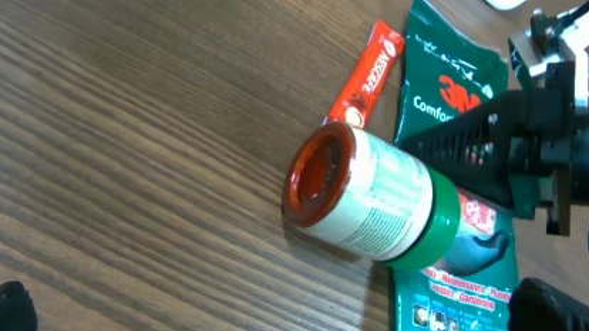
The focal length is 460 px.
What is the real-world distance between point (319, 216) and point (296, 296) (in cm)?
5.5

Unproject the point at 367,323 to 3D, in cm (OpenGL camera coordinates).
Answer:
(4.5, -9.8, -29.4)

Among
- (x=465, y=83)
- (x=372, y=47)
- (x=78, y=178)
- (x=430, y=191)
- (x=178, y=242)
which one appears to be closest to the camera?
(x=78, y=178)

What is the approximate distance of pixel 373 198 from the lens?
239 mm

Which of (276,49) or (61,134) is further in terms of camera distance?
(276,49)

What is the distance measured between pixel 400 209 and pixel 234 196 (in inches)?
3.62

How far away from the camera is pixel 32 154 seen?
0.684 feet

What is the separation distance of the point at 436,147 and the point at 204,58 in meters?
0.158

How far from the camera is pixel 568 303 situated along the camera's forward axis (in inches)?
3.25

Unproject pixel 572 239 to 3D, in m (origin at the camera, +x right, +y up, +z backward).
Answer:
(0.274, -0.073, -0.468)

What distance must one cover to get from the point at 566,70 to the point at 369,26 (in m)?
0.170

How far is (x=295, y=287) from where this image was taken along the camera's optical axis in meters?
0.271

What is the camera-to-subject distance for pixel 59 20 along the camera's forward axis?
0.761ft

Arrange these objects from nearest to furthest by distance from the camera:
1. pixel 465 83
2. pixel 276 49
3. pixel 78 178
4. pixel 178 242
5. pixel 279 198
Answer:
pixel 78 178
pixel 178 242
pixel 279 198
pixel 276 49
pixel 465 83

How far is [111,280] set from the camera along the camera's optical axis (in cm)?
21.5

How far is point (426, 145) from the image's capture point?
308 mm

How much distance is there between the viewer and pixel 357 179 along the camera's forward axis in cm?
23.6

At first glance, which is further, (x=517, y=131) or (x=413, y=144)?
(x=413, y=144)

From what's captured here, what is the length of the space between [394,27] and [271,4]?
129 mm

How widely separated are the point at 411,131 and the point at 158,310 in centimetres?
22.2

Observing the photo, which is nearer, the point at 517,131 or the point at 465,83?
the point at 517,131

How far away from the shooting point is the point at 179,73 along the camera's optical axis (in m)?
0.265

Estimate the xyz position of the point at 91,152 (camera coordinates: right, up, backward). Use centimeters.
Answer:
(-10.1, 0.6, -22.4)
